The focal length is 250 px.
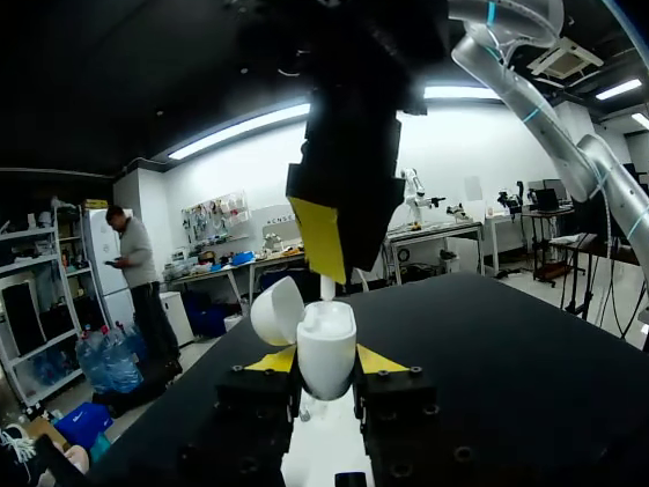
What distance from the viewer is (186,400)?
27.2 cm

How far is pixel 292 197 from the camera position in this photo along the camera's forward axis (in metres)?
0.087

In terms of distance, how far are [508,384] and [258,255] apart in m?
3.127

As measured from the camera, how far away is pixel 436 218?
2738mm

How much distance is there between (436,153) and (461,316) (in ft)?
10.177

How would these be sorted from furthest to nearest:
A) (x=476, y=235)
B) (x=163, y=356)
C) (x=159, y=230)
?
(x=159, y=230) > (x=476, y=235) > (x=163, y=356)

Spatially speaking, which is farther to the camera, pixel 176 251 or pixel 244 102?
pixel 176 251

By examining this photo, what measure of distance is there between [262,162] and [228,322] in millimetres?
2167

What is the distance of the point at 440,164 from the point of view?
2.887 metres

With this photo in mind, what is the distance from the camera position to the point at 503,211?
8.138 ft

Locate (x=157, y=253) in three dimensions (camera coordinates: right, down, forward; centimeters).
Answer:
(-247.5, 12.3, 301.8)

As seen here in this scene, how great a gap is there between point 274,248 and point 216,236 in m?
0.933

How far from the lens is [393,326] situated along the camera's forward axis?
0.427m

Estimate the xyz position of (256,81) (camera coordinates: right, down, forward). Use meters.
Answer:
(-0.914, -2.166, 2.643)

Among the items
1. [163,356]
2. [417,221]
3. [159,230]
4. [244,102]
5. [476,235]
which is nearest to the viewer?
[163,356]

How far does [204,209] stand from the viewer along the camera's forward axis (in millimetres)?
3322

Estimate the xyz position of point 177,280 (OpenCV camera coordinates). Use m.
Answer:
(-1.951, 0.467, 2.793)

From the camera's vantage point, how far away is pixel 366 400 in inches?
2.64

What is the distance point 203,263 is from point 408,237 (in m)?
2.703

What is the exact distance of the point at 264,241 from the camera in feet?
10.677

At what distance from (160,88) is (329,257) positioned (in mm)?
3704

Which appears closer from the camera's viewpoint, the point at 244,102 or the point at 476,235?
the point at 476,235

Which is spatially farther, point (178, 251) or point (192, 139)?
point (178, 251)
